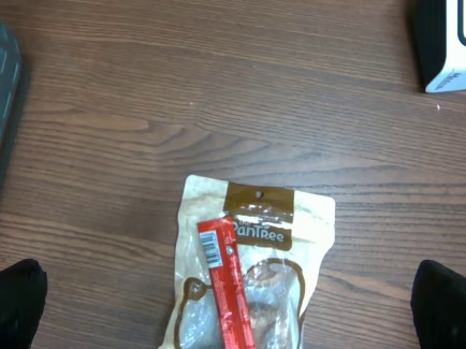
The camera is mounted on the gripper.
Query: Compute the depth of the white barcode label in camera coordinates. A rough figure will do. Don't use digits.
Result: Three hundred twenty-seven millimetres
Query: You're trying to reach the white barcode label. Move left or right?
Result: Left
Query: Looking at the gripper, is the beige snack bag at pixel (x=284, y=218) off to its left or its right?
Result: Right
